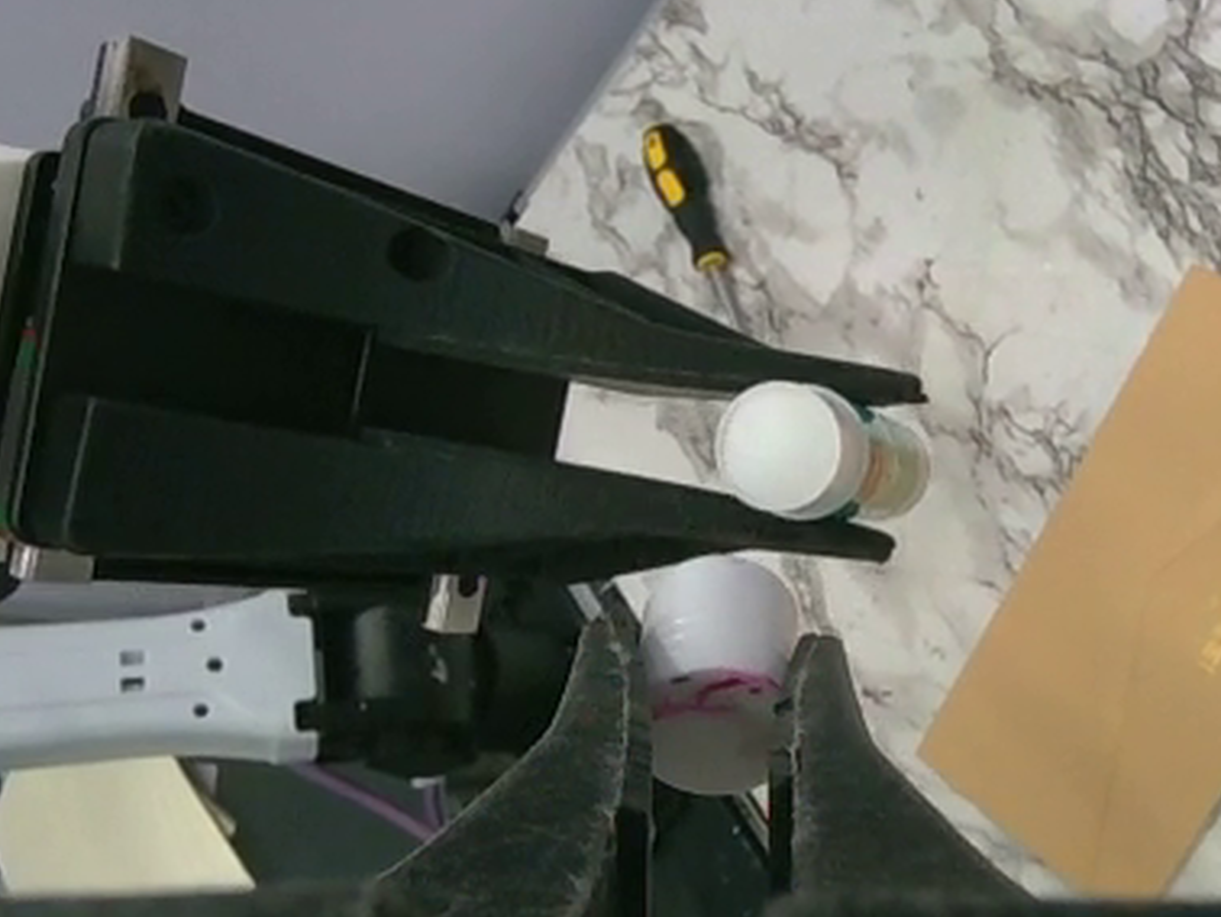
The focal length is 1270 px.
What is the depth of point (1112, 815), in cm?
45.7
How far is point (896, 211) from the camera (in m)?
0.57
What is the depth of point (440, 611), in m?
0.24
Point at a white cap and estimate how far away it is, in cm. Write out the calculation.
Position in the image: (789, 443)
Edges: (718, 450), (867, 450)
Apparent size = 867 - 718 = 149 px
True size ≈ 2.1 cm
Depth = focal length * true size / apparent size = 1270 * 2.1 / 149 = 17.9 cm
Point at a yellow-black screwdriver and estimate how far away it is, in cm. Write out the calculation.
Position in the image: (673, 163)
Edges: (653, 126), (738, 296)
Apparent size = sqrt((738 - 653)^2 + (296 - 126)^2) = 190 px
True size ≈ 9.8 cm
Depth = focal length * true size / apparent size = 1270 * 9.8 / 190 = 65.5 cm
